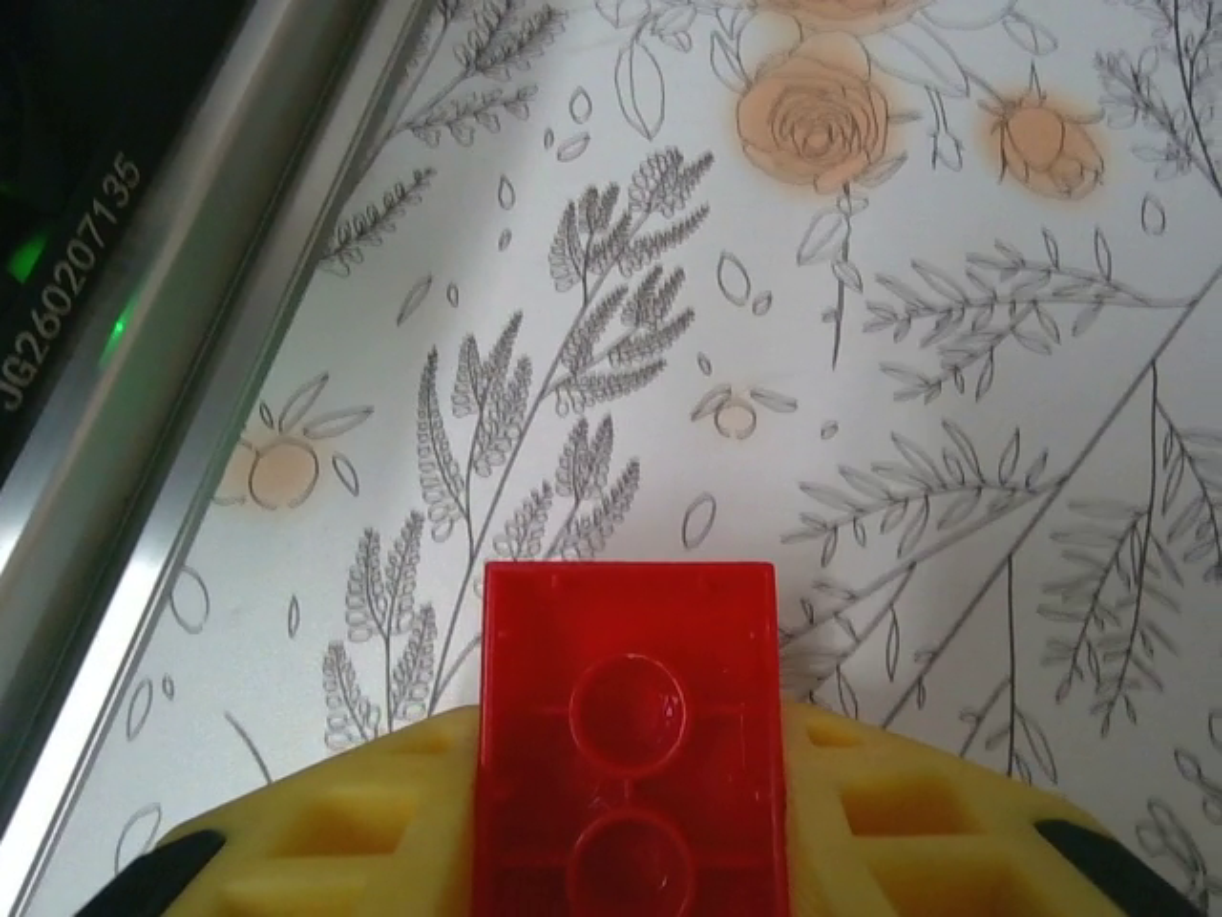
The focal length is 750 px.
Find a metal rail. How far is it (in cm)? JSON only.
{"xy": [210, 363], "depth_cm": 11.7}
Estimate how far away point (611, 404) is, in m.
0.11
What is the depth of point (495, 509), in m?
0.11
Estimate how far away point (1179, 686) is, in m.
0.10
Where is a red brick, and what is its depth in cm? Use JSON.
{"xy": [629, 747], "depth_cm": 7.9}
